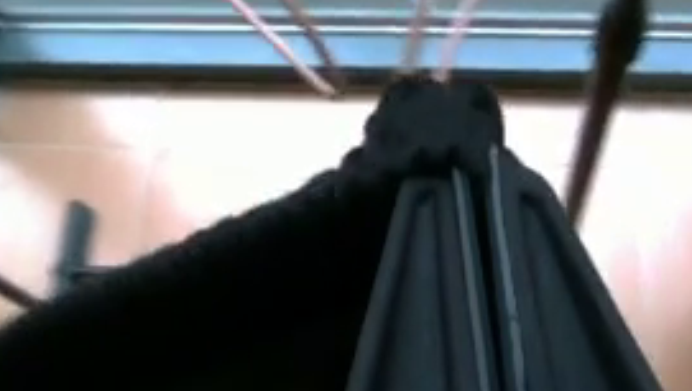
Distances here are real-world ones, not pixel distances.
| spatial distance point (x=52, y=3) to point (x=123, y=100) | 213 millimetres |
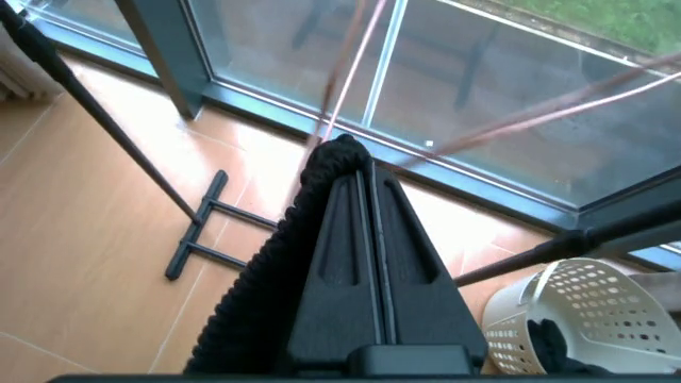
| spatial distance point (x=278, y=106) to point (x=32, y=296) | 1010 millimetres |
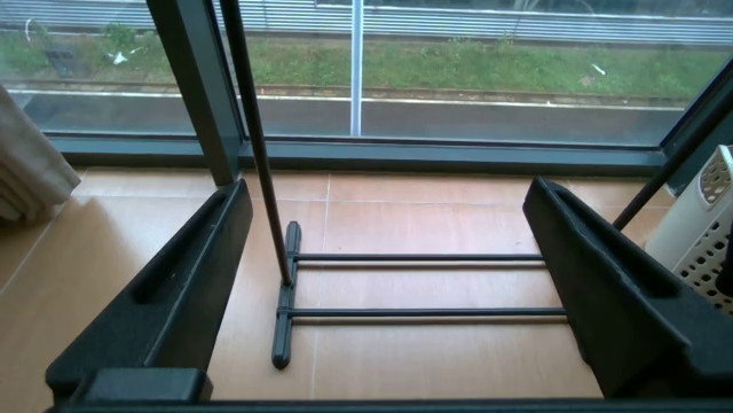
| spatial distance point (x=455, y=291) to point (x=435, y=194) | 302 millimetres |
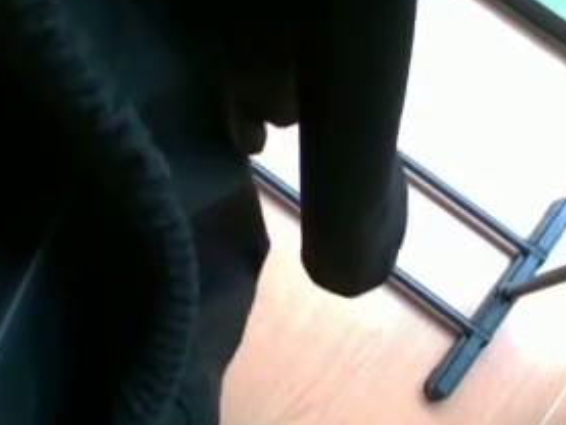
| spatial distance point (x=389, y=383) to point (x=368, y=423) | 71 millimetres |
